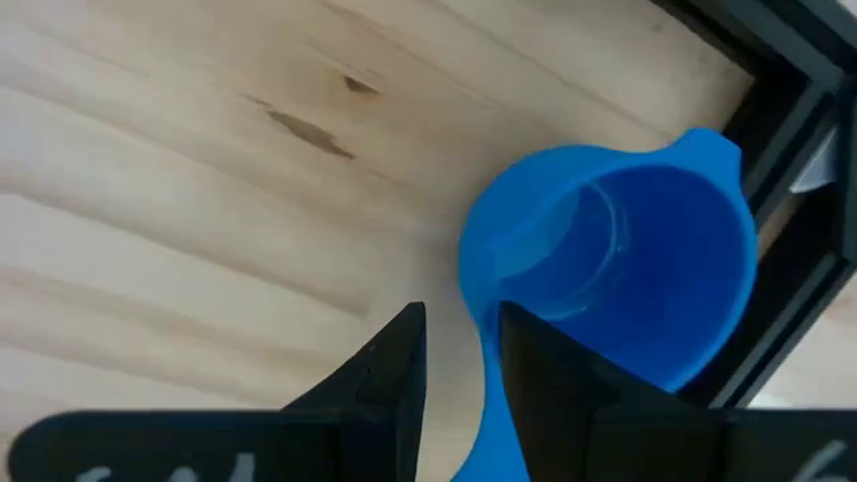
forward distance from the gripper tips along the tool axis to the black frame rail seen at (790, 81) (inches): 2.8
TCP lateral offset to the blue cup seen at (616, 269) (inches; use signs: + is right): 2.4
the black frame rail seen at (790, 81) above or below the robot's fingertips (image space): above
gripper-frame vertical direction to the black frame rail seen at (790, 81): up
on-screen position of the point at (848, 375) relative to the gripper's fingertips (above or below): below
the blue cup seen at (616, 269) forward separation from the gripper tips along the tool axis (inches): 2.2
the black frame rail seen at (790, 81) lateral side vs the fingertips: right
